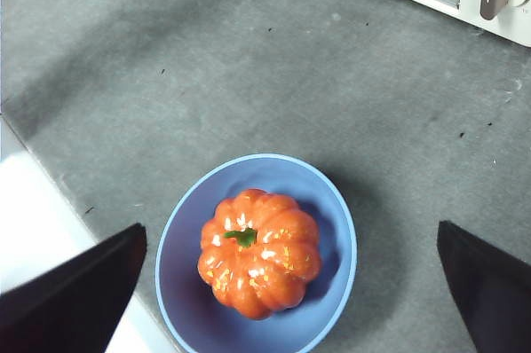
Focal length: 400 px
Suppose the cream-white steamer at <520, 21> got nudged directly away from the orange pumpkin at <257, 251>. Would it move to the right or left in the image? right
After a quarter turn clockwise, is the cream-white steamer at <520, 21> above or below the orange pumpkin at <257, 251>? below
